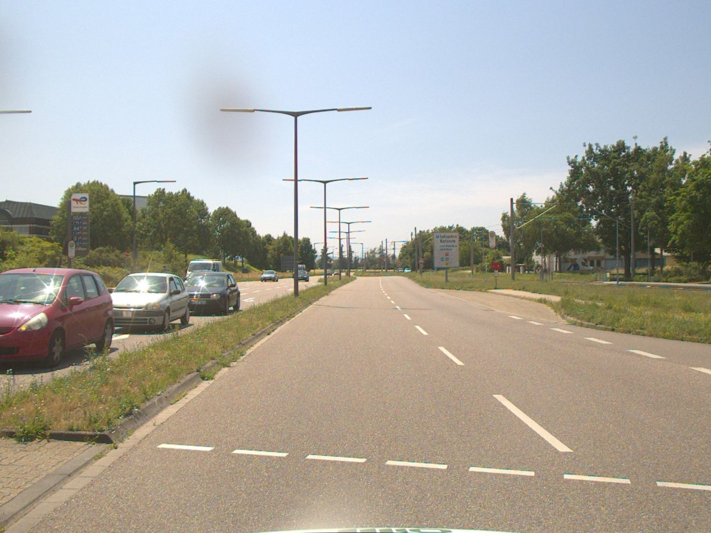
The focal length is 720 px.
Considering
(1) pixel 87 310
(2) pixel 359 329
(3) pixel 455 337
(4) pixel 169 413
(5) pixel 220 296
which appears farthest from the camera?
(5) pixel 220 296

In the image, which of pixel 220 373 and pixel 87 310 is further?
pixel 87 310

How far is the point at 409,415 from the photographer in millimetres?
7691

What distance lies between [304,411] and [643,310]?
688 inches

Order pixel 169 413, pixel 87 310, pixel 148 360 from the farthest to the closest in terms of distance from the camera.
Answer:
1. pixel 87 310
2. pixel 148 360
3. pixel 169 413

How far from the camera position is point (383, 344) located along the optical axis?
15.4 m

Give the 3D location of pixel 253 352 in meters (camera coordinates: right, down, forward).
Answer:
(-1.92, 1.55, 13.52)

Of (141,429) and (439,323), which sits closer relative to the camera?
(141,429)

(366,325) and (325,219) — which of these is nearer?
(366,325)

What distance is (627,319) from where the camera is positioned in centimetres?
2008

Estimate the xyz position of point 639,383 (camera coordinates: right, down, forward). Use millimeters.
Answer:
(4043, 1586, 10209)

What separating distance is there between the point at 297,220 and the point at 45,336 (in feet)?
79.5

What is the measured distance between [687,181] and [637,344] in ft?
178

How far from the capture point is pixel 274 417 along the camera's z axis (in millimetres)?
7690

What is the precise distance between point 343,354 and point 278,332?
16.3 ft

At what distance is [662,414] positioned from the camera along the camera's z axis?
7.86 meters

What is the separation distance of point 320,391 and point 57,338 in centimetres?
474

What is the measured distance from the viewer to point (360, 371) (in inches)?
434

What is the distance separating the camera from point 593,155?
2843 inches

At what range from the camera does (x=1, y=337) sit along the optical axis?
10.7 meters

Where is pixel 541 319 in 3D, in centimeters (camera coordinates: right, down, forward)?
(657, 177, 2535)

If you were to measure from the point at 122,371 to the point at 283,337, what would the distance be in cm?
748

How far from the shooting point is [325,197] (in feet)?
201
